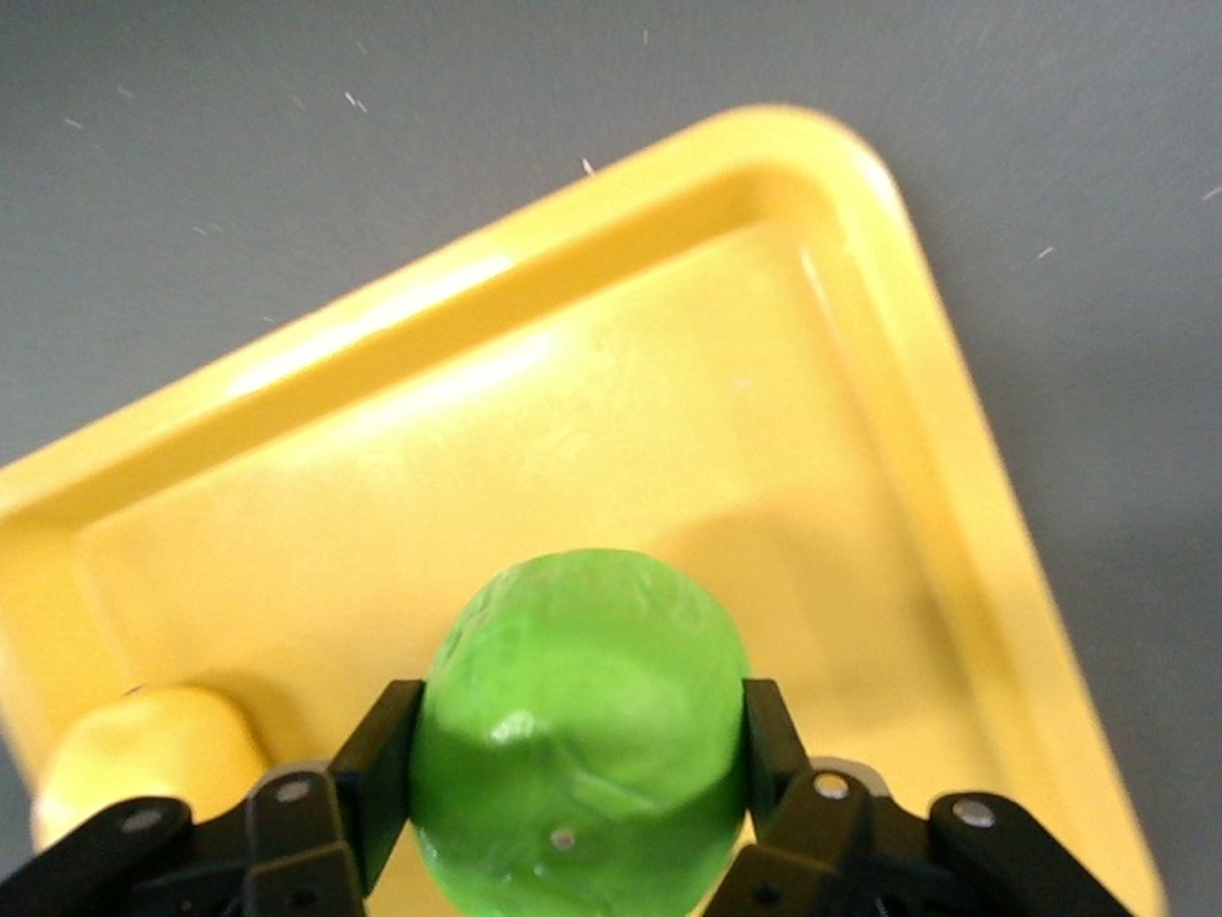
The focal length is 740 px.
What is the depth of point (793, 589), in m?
0.23
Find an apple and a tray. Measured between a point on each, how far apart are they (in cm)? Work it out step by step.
Apple: pixel (577, 679), depth ≈ 12.5 cm
Tray: pixel (631, 363), depth ≈ 23.0 cm
Offset across the image ≈ 6.8 cm
Depth offset = 23.0 − 12.5 = 10.5 cm
Straight-line distance = √(offset across the image² + depth offset²) = √(6.8² + 10.5²) = 12.5 cm
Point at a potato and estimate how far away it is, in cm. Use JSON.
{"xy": [144, 757], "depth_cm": 23.2}
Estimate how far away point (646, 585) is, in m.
0.14
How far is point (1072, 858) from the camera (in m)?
0.09
